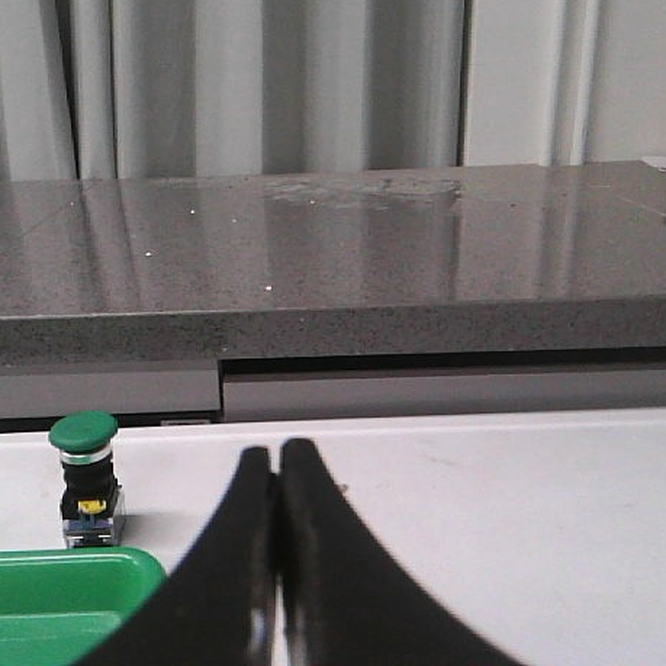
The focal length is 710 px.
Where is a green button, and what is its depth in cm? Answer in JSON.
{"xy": [83, 433], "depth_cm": 40.8}
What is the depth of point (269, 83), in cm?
108.3
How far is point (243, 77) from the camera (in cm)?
108.4
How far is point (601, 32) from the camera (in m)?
1.039
